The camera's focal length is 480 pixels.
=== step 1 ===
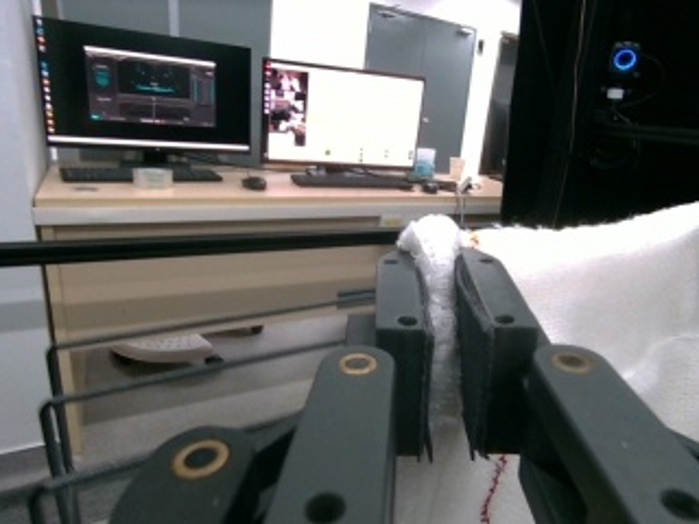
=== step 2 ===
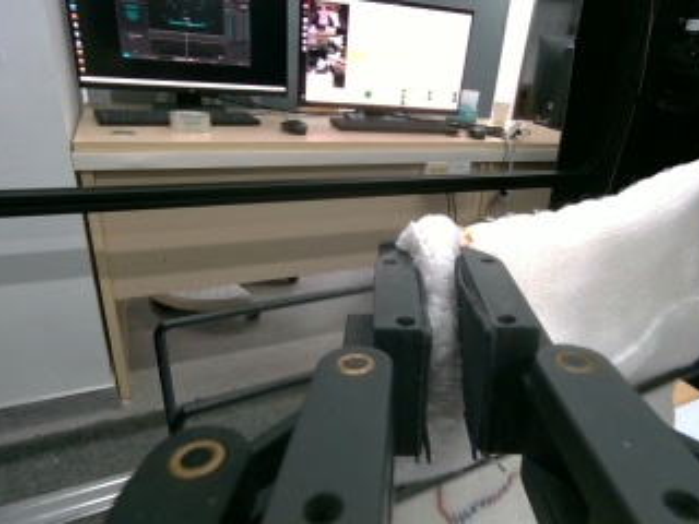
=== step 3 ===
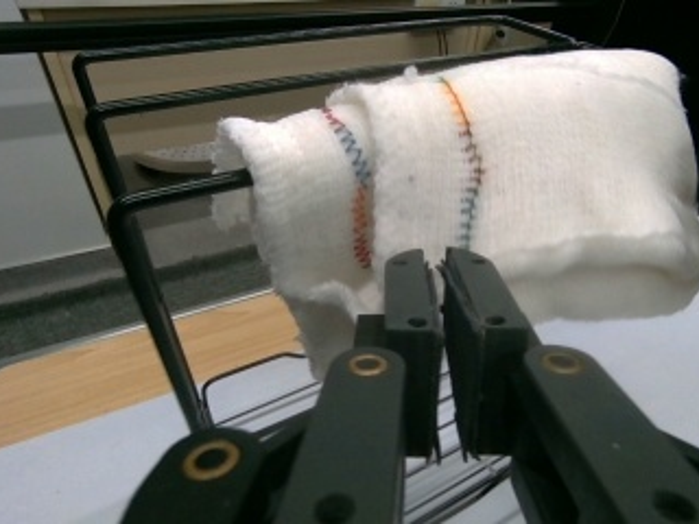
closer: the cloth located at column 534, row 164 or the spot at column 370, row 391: the spot at column 370, row 391
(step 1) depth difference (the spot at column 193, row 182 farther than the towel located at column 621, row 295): 1.37 metres
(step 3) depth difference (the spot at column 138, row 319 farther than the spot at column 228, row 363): 0.85 metres
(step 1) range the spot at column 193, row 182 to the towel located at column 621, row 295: 1.49 metres
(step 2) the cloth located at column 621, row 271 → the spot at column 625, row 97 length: 1.39 metres
